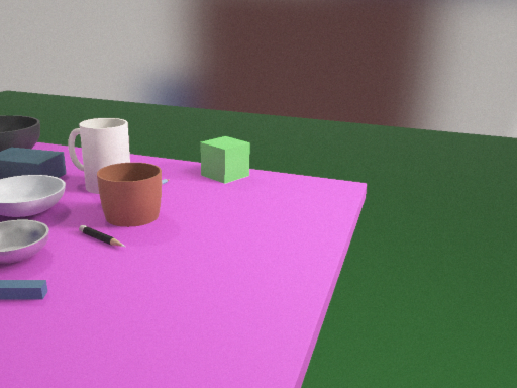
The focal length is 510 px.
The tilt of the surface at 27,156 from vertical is 90 degrees.
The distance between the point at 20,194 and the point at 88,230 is 18.7 cm.
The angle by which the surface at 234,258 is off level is 0 degrees.
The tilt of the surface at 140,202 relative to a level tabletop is 85 degrees.
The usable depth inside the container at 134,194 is 6.1 cm.
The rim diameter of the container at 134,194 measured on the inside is 8.4 cm.
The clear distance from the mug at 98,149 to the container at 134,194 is 5.8 cm.
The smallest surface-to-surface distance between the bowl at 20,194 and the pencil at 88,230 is 7.2 cm.
